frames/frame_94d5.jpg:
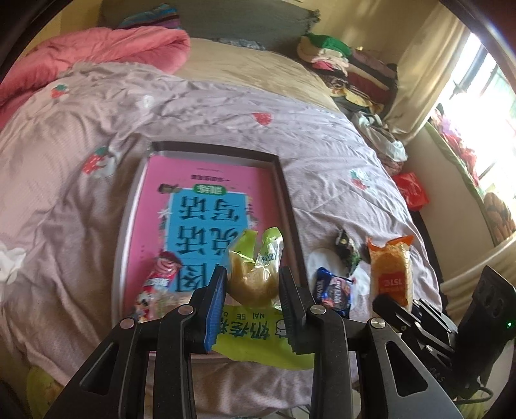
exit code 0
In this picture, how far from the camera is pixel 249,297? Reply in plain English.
The distance from the camera to pixel 249,297 is 108 mm.
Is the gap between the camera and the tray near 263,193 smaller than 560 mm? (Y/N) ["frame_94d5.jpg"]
Y.
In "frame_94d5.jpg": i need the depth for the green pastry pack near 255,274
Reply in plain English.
The distance from the camera to the green pastry pack near 255,274 comes out to 110 mm.
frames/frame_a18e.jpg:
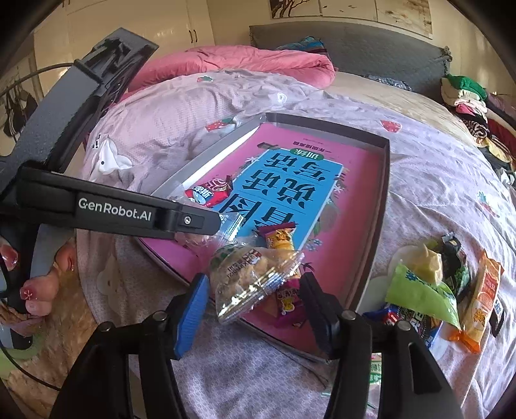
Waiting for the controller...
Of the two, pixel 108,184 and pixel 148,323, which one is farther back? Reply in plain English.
Of pixel 108,184 and pixel 148,323, the one with the larger depth is pixel 108,184.
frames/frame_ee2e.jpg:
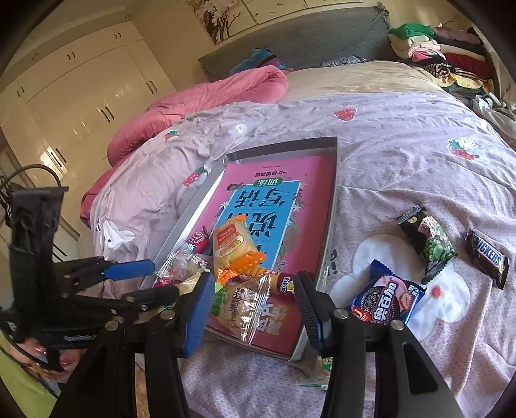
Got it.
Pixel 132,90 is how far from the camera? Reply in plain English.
In camera coordinates, pixel 132,90 has a depth of 1759 mm.
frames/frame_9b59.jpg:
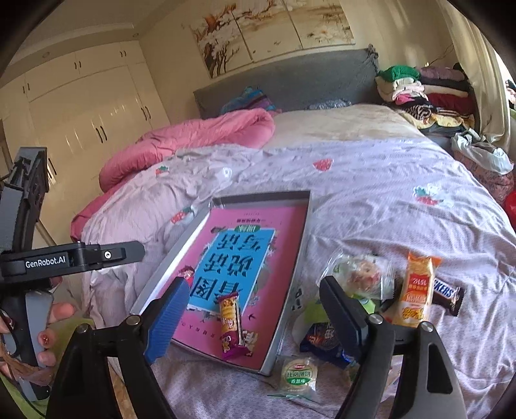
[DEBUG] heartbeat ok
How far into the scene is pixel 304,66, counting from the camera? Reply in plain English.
The distance from the camera to pixel 304,66 is 1469 mm.
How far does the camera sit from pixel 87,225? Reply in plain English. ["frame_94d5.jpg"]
Seen from the camera, pixel 87,225 lies at a depth of 210 mm.
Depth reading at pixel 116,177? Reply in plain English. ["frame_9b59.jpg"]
Along the camera's viewing axis, pixel 116,177 is 736 mm out.
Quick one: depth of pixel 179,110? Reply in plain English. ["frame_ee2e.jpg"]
The z-distance from the camera to pixel 179,110 is 782 mm.
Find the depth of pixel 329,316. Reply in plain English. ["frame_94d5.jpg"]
Pixel 329,316 lies at roughly 72 mm from the camera.
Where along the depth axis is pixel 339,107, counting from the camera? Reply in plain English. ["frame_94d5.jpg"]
The z-distance from the camera to pixel 339,107 is 1377 mm.
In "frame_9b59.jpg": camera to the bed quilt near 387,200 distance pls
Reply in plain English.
In camera coordinates, the bed quilt near 387,200 has a depth of 302 mm.
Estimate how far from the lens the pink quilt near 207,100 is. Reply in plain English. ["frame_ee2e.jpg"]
From where the picture was taken, the pink quilt near 207,100 is about 828 mm away.
